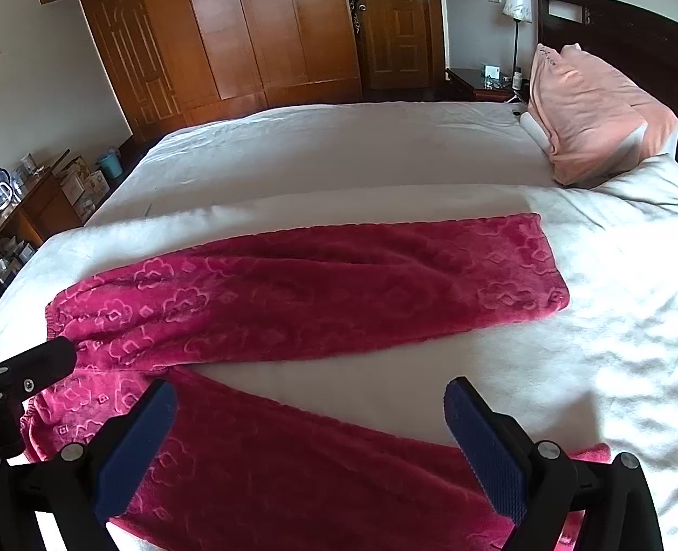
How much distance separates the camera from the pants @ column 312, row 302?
0.461 m
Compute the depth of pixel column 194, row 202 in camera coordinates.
0.971 m
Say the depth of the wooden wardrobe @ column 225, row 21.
1.892 m
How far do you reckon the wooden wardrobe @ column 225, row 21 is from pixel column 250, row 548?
2.876 m
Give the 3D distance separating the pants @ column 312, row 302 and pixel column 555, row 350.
0.359 m
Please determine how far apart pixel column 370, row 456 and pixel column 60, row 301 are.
0.623 m
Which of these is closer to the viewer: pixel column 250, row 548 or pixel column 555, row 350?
pixel column 250, row 548
